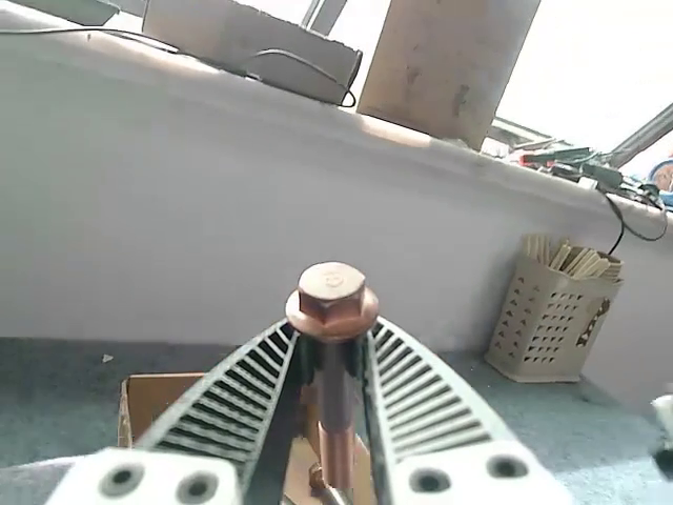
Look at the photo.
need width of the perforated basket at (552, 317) 13.8 centimetres.
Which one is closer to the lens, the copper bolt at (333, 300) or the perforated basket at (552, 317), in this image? The copper bolt.
